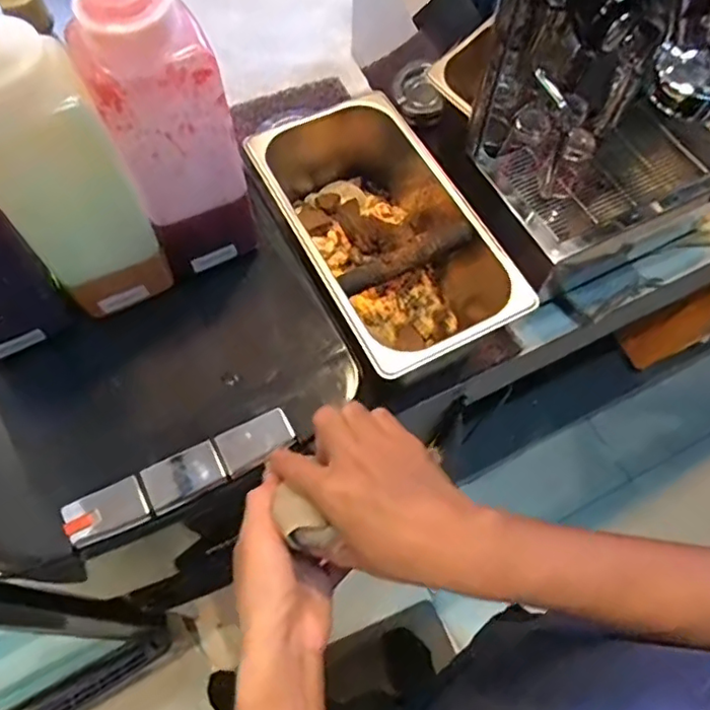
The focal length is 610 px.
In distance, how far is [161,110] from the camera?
0.36 metres

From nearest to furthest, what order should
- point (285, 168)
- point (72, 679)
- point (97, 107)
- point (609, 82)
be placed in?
point (97, 107) → point (609, 82) → point (285, 168) → point (72, 679)

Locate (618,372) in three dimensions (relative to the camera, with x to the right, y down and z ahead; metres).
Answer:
(0.709, 0.048, 1.635)

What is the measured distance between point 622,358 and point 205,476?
4.592 feet

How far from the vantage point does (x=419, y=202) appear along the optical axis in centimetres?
71.2

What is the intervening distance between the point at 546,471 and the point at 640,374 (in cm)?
36.6

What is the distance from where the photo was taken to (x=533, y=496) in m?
1.71

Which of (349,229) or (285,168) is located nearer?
(349,229)

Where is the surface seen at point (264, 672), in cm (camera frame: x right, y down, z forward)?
(-5.3, 18.5, 35.2)

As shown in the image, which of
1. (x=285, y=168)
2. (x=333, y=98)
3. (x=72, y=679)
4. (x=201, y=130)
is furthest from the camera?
(x=72, y=679)

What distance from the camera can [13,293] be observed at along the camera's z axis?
45.1 cm

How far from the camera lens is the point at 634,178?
72.4 centimetres

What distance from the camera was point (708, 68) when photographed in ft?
1.87

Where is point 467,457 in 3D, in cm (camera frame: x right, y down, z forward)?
(30.7, 28.2, 166.4)

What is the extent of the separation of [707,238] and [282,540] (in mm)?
704

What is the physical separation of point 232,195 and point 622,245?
0.54 m

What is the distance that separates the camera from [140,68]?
0.34 meters

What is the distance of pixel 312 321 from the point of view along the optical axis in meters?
0.51

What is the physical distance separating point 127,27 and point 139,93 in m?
0.03

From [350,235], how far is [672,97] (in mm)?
339

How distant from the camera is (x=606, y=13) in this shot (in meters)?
0.47

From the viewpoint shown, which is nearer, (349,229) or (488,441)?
(349,229)
